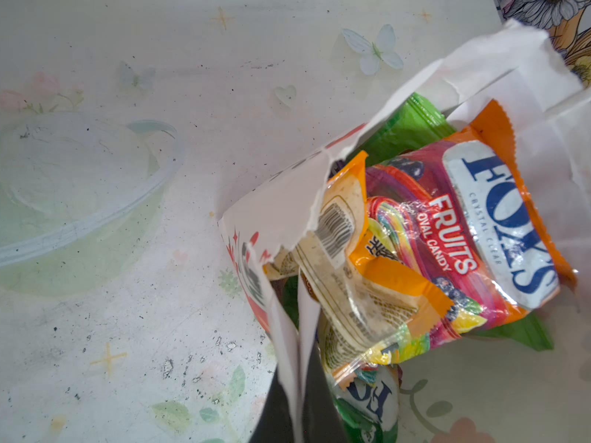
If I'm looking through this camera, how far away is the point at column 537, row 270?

Approx. 11.9 centimetres

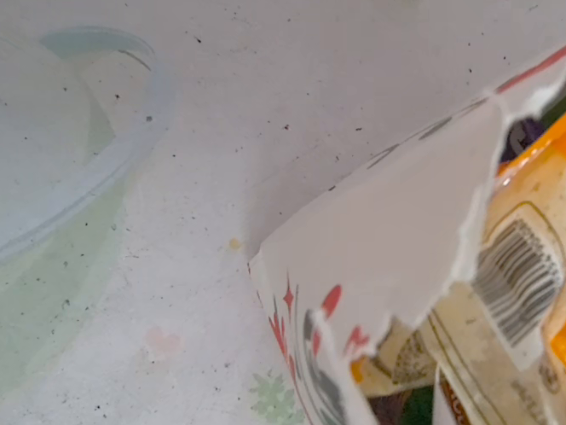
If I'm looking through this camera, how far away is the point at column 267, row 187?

Approx. 33.9 centimetres

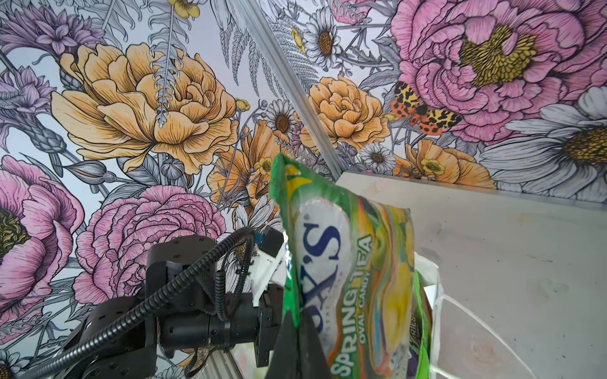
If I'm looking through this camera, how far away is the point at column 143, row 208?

Approx. 51.3 centimetres

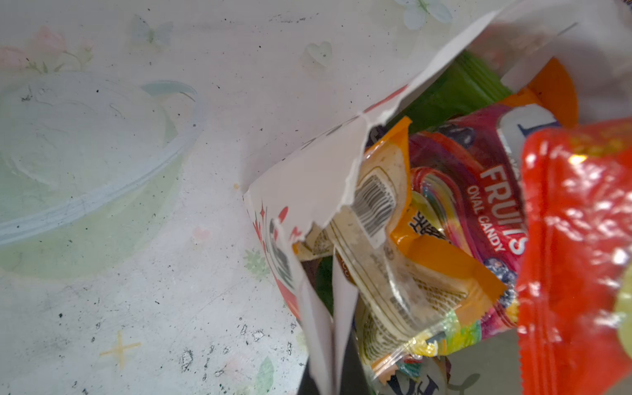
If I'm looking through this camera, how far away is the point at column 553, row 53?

Approx. 13.1 centimetres

